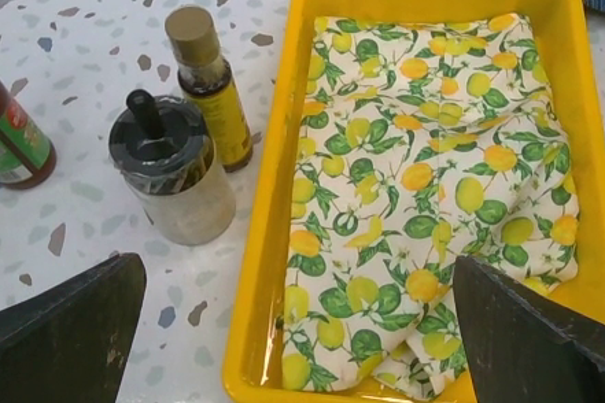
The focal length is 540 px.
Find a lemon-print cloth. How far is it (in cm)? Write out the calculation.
Location: (435, 158)
Edges: (292, 201), (576, 210)
Size in the image = √((576 − 292)² + (210 − 201)²) = 284 px
Real size ≈ 20.5 cm
Distance = focal length × real size / size in the image = 540 × 20.5 / 284 = 39.0 cm
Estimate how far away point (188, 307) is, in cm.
39.0
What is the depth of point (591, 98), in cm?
40.2
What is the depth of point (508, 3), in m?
0.482
